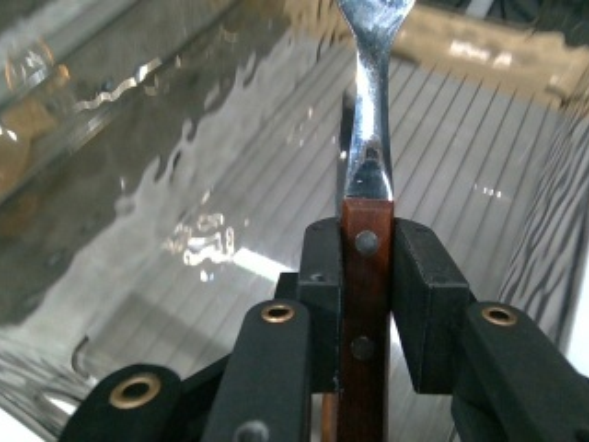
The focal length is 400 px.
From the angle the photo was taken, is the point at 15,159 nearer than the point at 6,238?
No

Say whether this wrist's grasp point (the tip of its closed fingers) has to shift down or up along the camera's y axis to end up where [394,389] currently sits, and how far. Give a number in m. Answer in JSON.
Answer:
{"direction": "down", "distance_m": 0.061}

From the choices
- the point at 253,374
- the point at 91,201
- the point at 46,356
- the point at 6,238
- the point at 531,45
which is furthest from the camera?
the point at 531,45

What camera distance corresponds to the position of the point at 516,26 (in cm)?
21.0

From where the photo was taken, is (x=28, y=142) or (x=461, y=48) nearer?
(x=28, y=142)

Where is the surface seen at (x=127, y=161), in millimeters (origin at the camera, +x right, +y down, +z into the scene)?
(-64, -23, 159)

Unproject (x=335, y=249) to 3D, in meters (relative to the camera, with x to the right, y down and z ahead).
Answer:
(0.009, 0.006, 0.084)

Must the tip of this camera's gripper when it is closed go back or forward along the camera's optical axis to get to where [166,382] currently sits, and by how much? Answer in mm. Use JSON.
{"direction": "back", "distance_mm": 52}

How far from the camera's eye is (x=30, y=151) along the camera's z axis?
0.16 m

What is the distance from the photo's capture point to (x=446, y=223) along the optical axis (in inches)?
7.44

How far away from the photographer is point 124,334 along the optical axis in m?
0.18

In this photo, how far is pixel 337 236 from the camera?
0.09 meters

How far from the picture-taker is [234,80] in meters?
0.20

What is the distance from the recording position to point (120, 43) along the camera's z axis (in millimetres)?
176

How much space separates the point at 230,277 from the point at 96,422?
0.14 metres

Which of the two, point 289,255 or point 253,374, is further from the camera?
point 289,255

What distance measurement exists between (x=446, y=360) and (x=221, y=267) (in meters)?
0.14

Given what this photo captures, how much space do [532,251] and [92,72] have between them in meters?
0.19

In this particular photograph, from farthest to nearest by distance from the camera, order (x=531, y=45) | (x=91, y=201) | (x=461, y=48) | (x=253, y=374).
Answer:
(x=461, y=48) > (x=531, y=45) > (x=91, y=201) > (x=253, y=374)

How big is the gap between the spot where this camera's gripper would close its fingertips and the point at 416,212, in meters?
0.09

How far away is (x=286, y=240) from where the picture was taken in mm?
193

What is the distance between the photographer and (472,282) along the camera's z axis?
0.17 m

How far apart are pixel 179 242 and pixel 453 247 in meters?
0.13

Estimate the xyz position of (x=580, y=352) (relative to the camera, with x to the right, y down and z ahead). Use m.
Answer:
(0.119, 0.055, 0.157)

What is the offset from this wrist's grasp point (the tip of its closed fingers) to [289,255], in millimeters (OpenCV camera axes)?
(-19, 10, 78)

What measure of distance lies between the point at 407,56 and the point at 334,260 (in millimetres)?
218

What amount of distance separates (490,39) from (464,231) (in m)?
0.12
